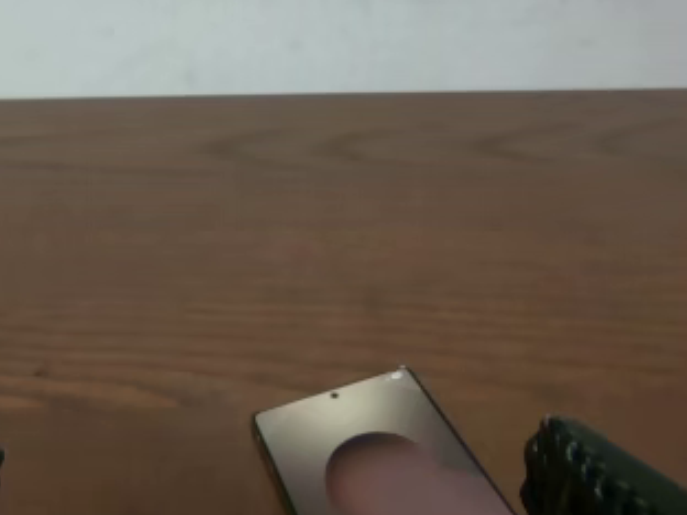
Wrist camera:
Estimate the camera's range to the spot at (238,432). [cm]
Approx. 30.6 centimetres

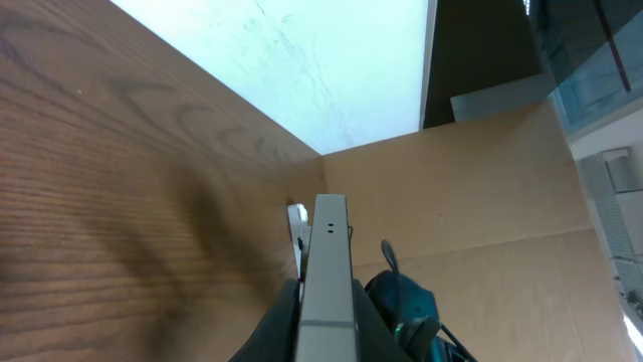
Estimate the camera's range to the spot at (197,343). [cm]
Approx. 37.9 centimetres

